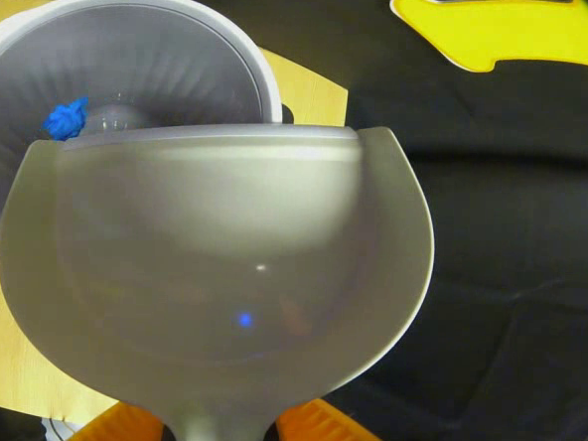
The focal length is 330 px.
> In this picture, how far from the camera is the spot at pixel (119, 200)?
Looks like 5.8 in.
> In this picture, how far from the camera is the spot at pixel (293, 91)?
Looks like 18.3 in.
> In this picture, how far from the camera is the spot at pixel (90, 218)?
Looks like 5.6 in.
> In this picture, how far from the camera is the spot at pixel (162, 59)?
Looks like 9.0 in.
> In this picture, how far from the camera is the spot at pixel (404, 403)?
Looks like 22.3 in.
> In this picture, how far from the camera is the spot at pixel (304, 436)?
Looks like 3.4 in.
